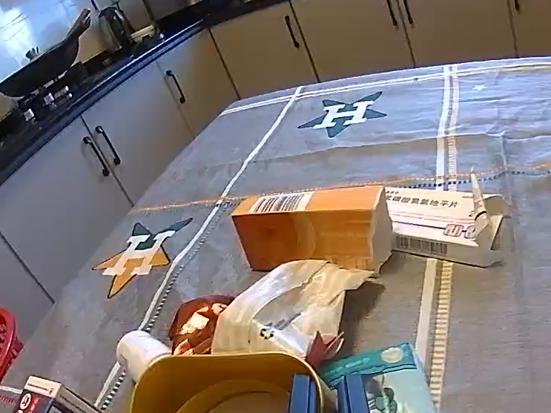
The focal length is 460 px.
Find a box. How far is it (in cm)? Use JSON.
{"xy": [341, 226], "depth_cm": 28.3}
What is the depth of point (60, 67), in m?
1.176
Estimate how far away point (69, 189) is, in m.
1.026
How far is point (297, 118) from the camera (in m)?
0.533
